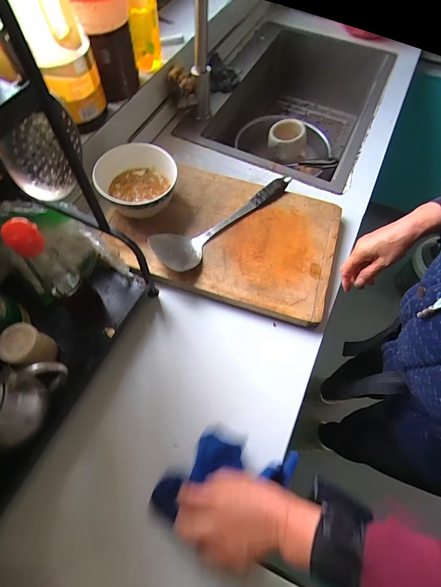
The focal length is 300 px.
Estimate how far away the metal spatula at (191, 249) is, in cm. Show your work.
Opposite edges: (149, 244), (291, 180)
Actual size ≈ 31.0 cm
Size in pixels = √((291 − 149)² + (244 − 180)²) = 156 px
Distance from the camera = focal length × actual size / size in pixels = 300 × 31.0 / 156 = 59.6 cm
